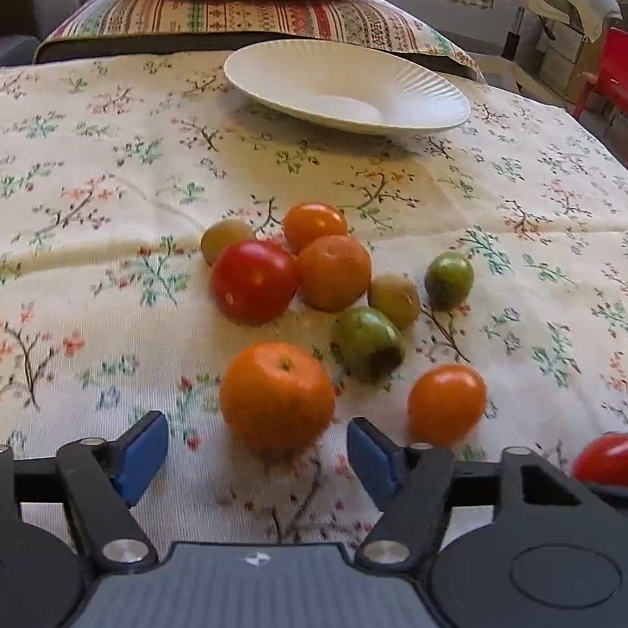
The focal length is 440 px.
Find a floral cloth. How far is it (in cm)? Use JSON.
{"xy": [40, 309], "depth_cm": 20.4}
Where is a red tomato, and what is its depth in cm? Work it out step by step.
Location: (255, 275)
Opposite edges: (211, 276), (295, 289)
Apparent size = sqrt((295 - 211)^2 + (289 - 276)^2) = 85 px
Actual size: about 3.9 cm
Depth = focal length * actual size / apparent size = 440 * 3.9 / 85 = 20.2 cm
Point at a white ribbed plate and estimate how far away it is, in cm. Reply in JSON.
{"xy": [334, 85], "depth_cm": 37.6}
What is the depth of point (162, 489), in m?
0.153
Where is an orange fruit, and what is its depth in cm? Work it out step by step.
Location: (277, 395)
Opposite edges: (233, 359), (318, 436)
Apparent size = sqrt((318 - 233)^2 + (436 - 359)^2) = 115 px
Actual size: about 4.1 cm
Depth = focal length * actual size / apparent size = 440 * 4.1 / 115 = 15.7 cm
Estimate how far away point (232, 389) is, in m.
0.155
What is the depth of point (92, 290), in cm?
21.4
